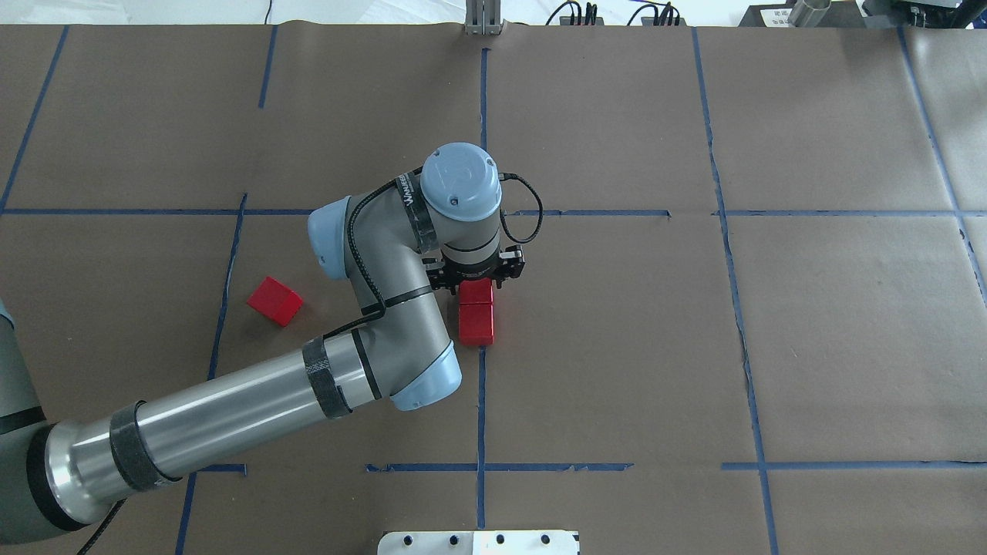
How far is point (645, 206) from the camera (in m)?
0.902
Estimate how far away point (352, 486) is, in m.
0.743
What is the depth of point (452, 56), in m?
1.016
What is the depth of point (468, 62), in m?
1.008
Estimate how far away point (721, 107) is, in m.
0.977
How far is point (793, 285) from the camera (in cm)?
85.5
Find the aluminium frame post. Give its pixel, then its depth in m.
(481, 17), 0.992 m
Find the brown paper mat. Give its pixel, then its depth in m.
(747, 315), 0.835 m
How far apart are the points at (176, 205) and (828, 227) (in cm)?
108.1
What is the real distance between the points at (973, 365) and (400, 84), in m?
1.035
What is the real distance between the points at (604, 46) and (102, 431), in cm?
96.8
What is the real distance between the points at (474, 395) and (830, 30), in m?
0.972
